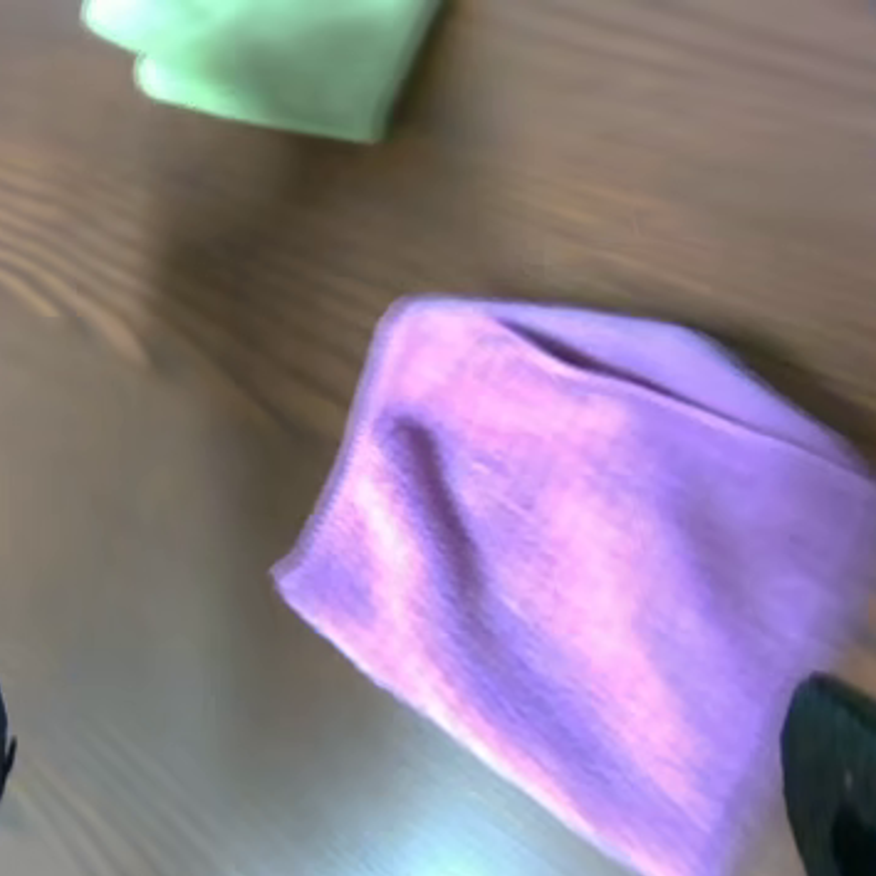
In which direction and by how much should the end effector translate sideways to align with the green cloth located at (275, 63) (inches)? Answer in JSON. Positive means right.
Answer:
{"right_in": -2.0}
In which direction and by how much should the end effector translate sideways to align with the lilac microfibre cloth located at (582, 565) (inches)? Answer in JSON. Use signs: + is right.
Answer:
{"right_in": 2.2}
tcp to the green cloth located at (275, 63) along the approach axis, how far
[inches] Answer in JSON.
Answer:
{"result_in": 12.4}
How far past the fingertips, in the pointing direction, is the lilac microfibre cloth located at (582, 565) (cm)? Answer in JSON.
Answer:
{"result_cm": 12.1}
